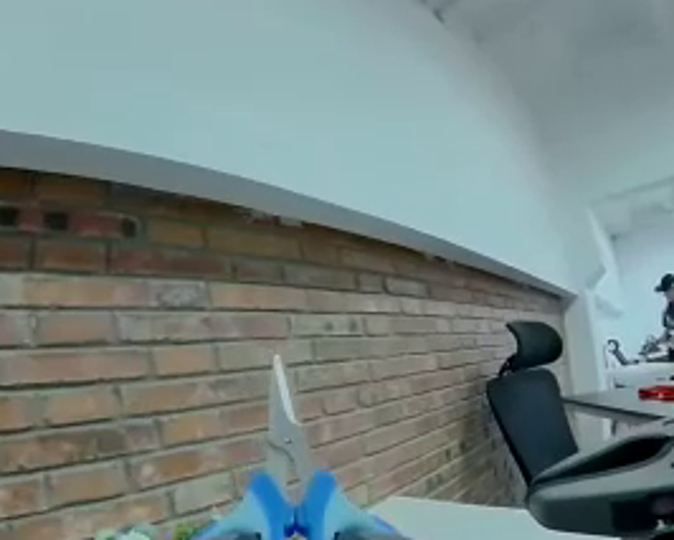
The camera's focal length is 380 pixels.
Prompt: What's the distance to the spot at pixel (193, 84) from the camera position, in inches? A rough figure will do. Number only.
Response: 25

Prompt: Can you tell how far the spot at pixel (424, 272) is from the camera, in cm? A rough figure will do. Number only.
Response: 133

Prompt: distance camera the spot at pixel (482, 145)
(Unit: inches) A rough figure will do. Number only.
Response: 69

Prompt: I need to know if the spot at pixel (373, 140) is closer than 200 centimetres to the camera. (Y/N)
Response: Y

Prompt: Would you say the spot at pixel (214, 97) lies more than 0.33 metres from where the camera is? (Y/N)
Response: Y

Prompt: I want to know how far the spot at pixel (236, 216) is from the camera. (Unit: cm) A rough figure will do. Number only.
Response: 80

